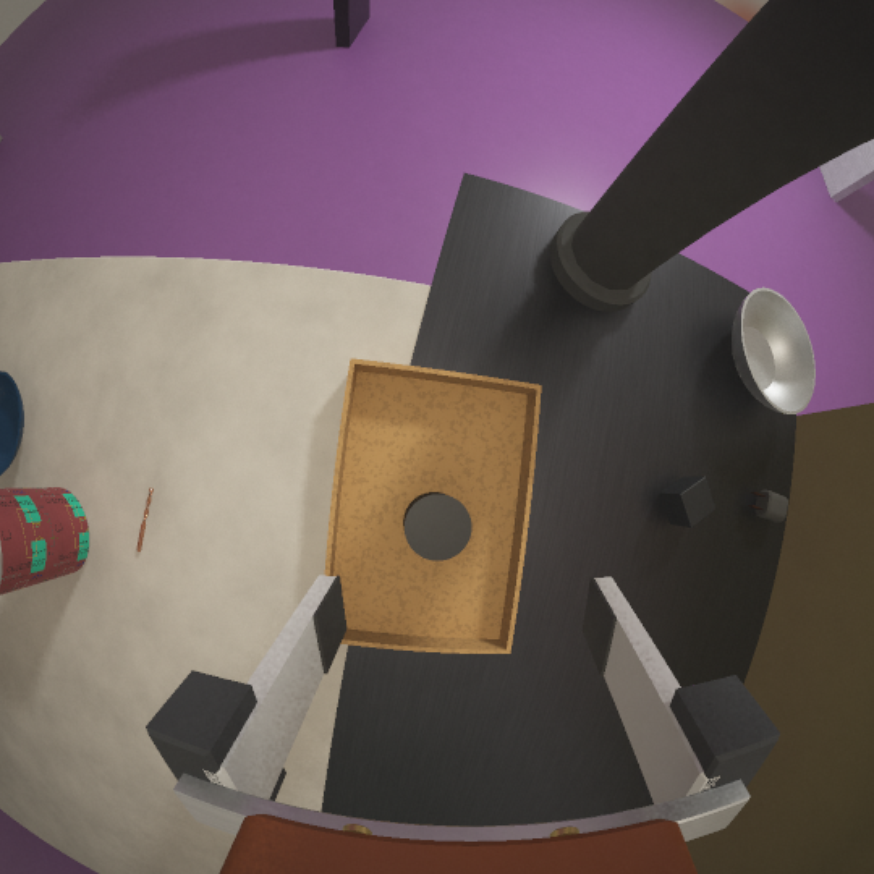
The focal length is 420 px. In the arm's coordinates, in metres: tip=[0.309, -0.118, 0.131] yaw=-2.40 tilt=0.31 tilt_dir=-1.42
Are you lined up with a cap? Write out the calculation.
Cap: at (437, 526)
Spot straight below the gripper: (432, 547)
Gap right in the picture ~ 0.003 m
Gap up in the picture ~ 0.014 m
Picture right, in the arm's axes = (cos(yaw), sin(yaw)) = (cos(-2.40), sin(-2.40)) = (-0.737, -0.675)
Picture up, in the arm's axes = (-sin(yaw), cos(yaw)) = (0.675, -0.737)
Move = gap right * picture right + gap up * picture up = 0.003 * (-0.737, -0.675) + 0.014 * (0.675, -0.737) = (0.007, -0.012) m
Goal = tip + move = (0.309, -0.118) + (0.007, -0.012) = (0.316, -0.130) m
Length of the move = sqrt(0.007**2 + (-0.012)**2) = 0.014 m
Lined up (within 0.02 m)? 0.014 < 0.02, so yes
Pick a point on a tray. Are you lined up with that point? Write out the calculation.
Tray: at (413, 458)
Spot straight below the gripper: (432, 547)
Gap right in the picture ~ -0.010 m
Gap up in the picture ~ 0.057 m
Picture right, in the arm's axes = (cos(yaw), sin(yaw)) = (cos(-2.40), sin(-2.40)) = (-0.737, -0.675)
Picture up, in the arm's axes = (-sin(yaw), cos(yaw)) = (0.675, -0.737)
Move = gap right * picture right + gap up * picture up = -0.010 * (-0.737, -0.675) + 0.057 * (0.675, -0.737) = (0.046, -0.035) m
Goal = tip + move = (0.309, -0.118) + (0.046, -0.035) = (0.355, -0.153) m
Length of the move = sqrt(0.046**2 + (-0.035)**2) = 0.058 m
Lined up (within 0.02 m)? 0.058 >= 0.02, so no
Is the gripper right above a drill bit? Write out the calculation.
Drill bit: at (143, 523)
Spot straight below the gripper: (432, 547)
Gap right in the picture ~ -0.220 m
Gap up in the picture ~ 0.002 m
Picture right, in the arm's axes = (cos(yaw), sin(yaw)) = (cos(-2.40), sin(-2.40)) = (-0.737, -0.675)
Picture up, in the arm's axes = (-sin(yaw), cos(yaw)) = (0.675, -0.737)
Move = gap right * picture right + gap up * picture up = -0.220 * (-0.737, -0.675) + 0.002 * (0.675, -0.737) = (0.163, 0.147) m
Goal = tip + move = (0.309, -0.118) + (0.163, 0.147) = (0.472, 0.029) m
Length of the move = sqrt(0.163**2 + 0.147**2) = 0.219 m
Lined up (within 0.02 m)? 0.219 >= 0.02, so no
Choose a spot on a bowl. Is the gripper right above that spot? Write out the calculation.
Bowl: at (774, 352)
Spot straight below the gripper: (432, 547)
Gap right in the picture ~ 0.360 m
Gap up in the picture ~ 0.168 m
Picture right, in the arm's axes = (cos(yaw), sin(yaw)) = (cos(-2.40), sin(-2.40)) = (-0.737, -0.675)
Picture up, in the arm's axes = (-sin(yaw), cos(yaw)) = (0.675, -0.737)
Move = gap right * picture right + gap up * picture up = 0.360 * (-0.737, -0.675) + 0.168 * (0.675, -0.737) = (-0.152, -0.367) m
Goal = tip + move = (0.309, -0.118) + (-0.152, -0.367) = (0.157, -0.485) m
Length of the move = sqrt((-0.152)**2 + (-0.367)**2) = 0.397 m
Lined up (within 0.02 m)? 0.397 >= 0.02, so no
